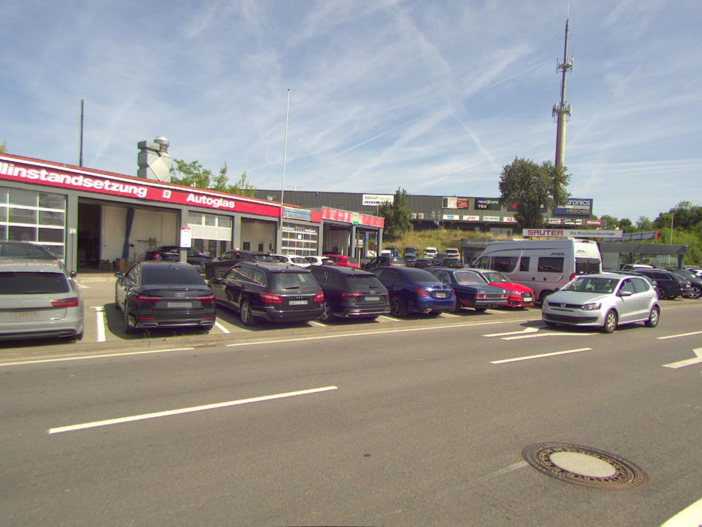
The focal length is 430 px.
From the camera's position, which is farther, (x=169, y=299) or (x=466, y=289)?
(x=466, y=289)

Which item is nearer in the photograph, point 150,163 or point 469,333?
point 469,333

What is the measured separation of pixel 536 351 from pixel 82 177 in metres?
19.3

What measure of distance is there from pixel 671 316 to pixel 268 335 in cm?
1322

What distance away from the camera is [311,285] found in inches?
418

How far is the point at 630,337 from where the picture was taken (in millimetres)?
9821

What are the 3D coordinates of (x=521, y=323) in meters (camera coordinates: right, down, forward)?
(4.59, 1.56, 11.94)

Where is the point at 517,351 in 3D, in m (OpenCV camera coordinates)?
(2.98, 1.52, 7.91)

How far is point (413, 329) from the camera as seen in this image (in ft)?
33.6

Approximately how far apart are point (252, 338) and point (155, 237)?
74.2 ft

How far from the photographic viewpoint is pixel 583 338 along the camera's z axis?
9.54 metres

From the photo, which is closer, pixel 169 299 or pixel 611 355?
pixel 611 355

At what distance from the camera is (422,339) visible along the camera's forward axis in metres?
9.00

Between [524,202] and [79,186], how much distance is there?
2412 inches

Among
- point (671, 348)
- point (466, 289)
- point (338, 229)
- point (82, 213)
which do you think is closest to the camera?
point (671, 348)

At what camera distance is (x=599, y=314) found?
1151 centimetres

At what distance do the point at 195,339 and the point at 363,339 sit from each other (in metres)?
3.32

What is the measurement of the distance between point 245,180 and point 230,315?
143 ft

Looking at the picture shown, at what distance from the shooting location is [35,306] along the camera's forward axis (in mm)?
7125

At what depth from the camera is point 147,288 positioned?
8412mm

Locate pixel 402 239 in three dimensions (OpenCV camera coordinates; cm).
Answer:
(802, -372, 6929)

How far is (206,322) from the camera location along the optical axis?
9.41m

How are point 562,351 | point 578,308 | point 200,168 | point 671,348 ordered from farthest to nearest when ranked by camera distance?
1. point 200,168
2. point 578,308
3. point 671,348
4. point 562,351
